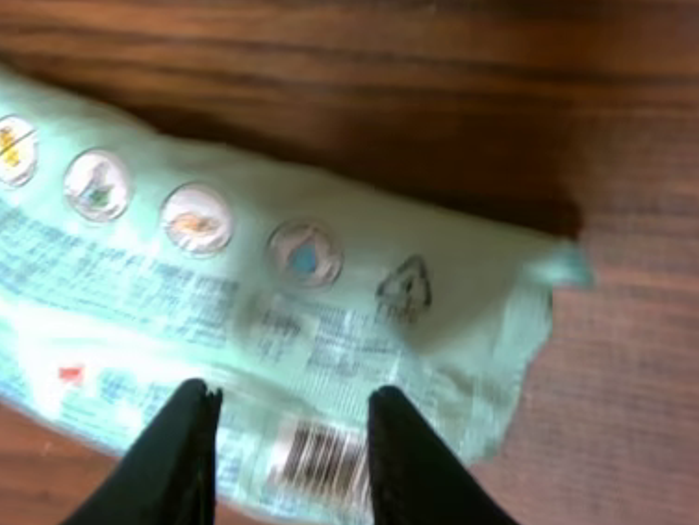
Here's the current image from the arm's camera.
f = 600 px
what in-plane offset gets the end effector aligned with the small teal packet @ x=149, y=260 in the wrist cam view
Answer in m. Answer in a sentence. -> Jog 0.030 m to the left and 0.014 m up.
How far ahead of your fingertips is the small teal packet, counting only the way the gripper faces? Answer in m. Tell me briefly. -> Around 0.024 m to go.
